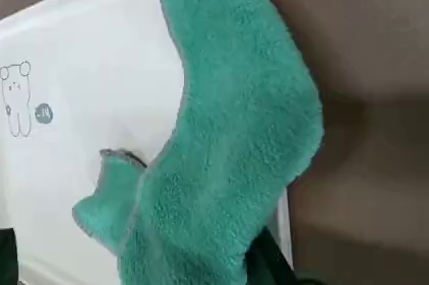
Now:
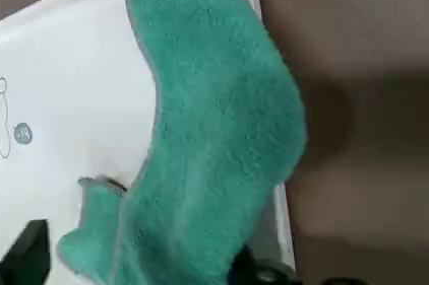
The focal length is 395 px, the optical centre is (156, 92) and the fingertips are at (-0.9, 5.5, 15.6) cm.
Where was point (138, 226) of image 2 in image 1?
[157, 198]
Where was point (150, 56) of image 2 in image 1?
[181, 45]
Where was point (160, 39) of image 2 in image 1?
[189, 31]
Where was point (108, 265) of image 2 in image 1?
[121, 230]
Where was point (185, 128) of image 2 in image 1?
[209, 115]
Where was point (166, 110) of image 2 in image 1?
[192, 96]
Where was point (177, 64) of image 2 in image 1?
[204, 56]
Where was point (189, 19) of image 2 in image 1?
[217, 16]
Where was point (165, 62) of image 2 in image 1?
[193, 53]
